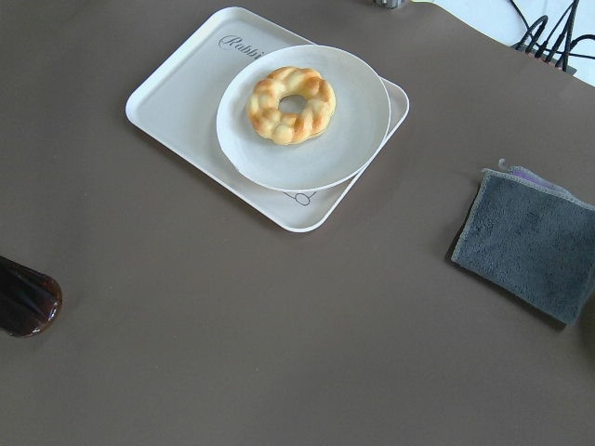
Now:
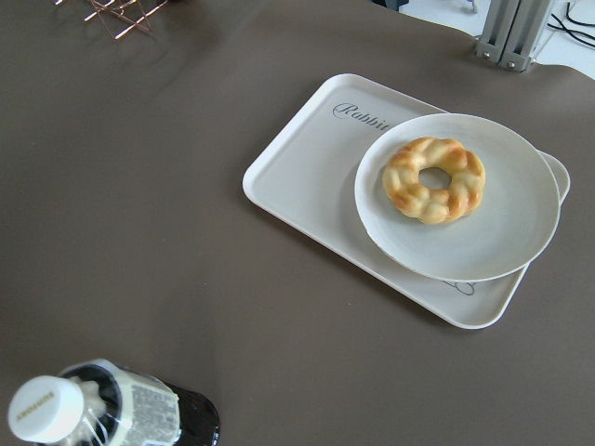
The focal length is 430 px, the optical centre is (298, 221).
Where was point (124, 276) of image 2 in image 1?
[17, 187]
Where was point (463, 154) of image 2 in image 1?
[317, 82]
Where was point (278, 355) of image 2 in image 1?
[139, 253]
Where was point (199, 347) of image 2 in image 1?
[74, 246]
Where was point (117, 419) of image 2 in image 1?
out of view
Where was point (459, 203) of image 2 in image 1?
[304, 125]
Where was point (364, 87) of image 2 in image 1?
[250, 21]
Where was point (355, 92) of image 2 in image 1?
[241, 25]
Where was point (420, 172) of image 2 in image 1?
[282, 99]
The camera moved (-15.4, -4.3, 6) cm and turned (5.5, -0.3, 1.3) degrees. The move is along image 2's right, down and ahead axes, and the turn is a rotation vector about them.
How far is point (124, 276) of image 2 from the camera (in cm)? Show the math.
Same point in image 1: (17, 187)
Lens distortion: small
Without the rotation = (17, 187) rotated by (-5.5, 0.3, -1.3) degrees = (21, 235)
Disparity in x = 21 - 124 = -103 px
Pixels from centre = 21 - 298 = -277 px
Depth = (focal length * move right - pixels from centre * move ahead) / disparity = (430 * (-15.4) - (-277) * 6) / (-103) = (-6622 - (-1662)) / (-103) = -4960 / (-103) = 48.2 cm
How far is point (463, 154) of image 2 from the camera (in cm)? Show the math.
Same point in image 1: (317, 82)
Lens distortion: small
Without the rotation = (317, 82) rotated by (-5.5, 0.3, -1.3) degrees = (316, 126)
Disparity in x = 316 - 463 = -147 px
Pixels from centre = 316 - 298 = 18 px
Depth = (focal length * move right - pixels from centre * move ahead) / disparity = (430 * (-15.4) - 18 * 6) / (-147) = (-6622 - 108) / (-147) = -6730 / (-147) = 45.8 cm
